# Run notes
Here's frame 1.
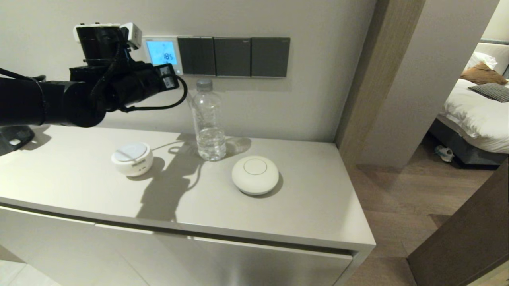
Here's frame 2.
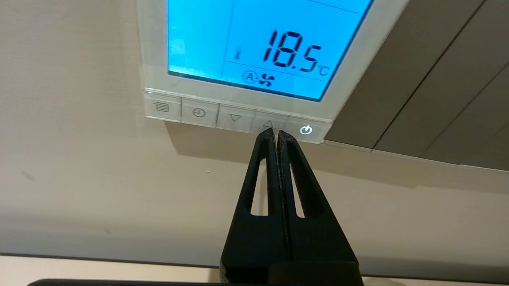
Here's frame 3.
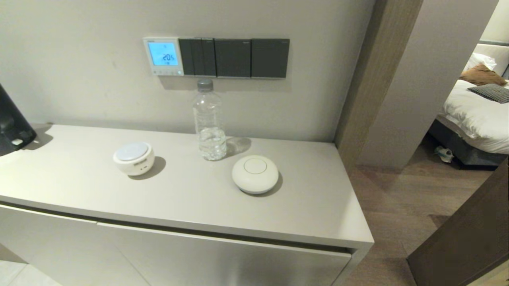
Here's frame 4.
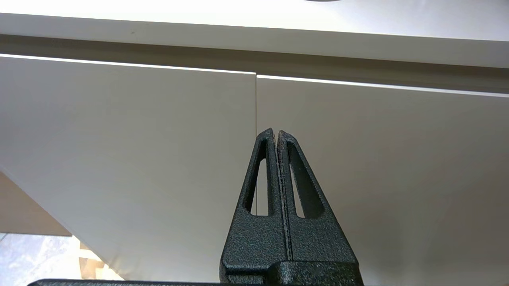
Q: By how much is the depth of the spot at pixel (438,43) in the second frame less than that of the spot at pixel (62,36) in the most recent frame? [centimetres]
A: 18 centimeters.
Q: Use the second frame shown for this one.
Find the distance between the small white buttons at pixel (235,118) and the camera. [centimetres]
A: Approximately 12 centimeters.
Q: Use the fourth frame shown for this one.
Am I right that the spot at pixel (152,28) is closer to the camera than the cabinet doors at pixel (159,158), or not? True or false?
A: True.
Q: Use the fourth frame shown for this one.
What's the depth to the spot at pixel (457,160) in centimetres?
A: Approximately 31 centimeters.
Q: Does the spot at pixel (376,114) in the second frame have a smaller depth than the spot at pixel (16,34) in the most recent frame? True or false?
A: True.
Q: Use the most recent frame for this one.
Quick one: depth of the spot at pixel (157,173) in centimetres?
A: Approximately 42 centimeters.
